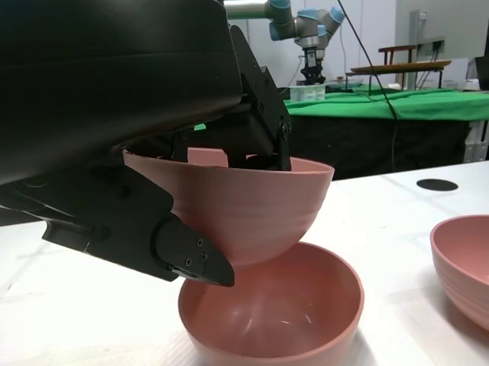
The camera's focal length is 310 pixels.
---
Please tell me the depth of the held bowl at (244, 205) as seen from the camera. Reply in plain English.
Looks like 130mm.
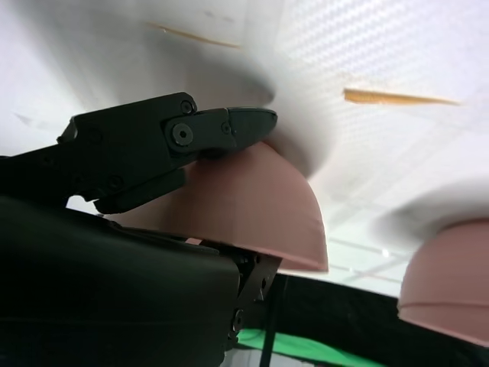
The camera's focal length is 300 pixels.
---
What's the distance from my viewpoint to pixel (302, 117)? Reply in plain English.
Depth: 153mm.
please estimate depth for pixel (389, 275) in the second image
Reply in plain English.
Pixel (389, 275) in the second image sits about 384mm away.
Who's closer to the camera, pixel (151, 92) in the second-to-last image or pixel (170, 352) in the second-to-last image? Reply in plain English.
It's pixel (151, 92) in the second-to-last image.
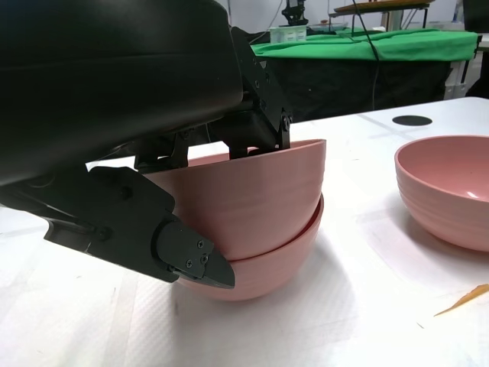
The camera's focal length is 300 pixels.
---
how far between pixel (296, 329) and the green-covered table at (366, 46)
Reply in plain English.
It's about 880mm.
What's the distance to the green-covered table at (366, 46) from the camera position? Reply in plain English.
It's 851mm away.
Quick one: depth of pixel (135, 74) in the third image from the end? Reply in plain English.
I'd say 62mm.
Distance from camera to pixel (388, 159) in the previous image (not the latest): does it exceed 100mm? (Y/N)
Y
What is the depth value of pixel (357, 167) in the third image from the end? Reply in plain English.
Close to 918mm.
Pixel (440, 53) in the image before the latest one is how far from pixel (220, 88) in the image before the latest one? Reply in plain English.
Looks like 92mm.
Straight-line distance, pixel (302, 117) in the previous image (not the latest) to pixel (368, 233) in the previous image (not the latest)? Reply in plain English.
Roughly 160mm in a straight line.
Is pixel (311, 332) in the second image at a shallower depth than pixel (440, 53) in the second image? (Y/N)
N
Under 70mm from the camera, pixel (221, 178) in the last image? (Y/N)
N
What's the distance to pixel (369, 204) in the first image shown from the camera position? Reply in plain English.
About 451mm from the camera.
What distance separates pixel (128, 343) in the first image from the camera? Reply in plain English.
About 242mm from the camera.
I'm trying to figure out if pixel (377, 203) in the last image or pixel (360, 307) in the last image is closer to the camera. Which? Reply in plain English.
Should be pixel (360, 307) in the last image.
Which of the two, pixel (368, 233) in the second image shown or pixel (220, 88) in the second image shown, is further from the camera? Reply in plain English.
That's pixel (368, 233) in the second image shown.
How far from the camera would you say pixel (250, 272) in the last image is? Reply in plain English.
About 152mm from the camera.
